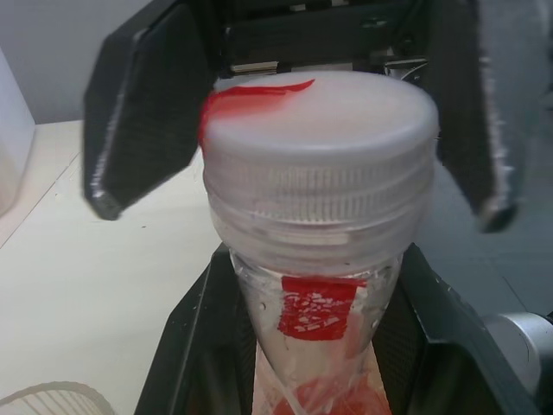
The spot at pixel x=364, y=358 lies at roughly three inches from the camera.
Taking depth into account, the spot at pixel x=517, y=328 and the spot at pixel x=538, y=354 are one inch apart.
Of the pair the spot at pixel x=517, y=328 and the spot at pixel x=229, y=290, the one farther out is the spot at pixel x=517, y=328.
